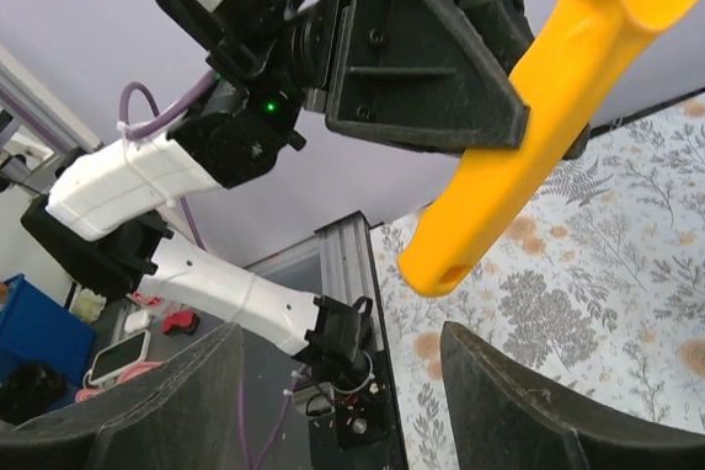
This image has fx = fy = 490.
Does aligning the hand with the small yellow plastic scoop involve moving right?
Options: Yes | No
Yes
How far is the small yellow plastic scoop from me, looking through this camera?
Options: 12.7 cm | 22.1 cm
12.7 cm
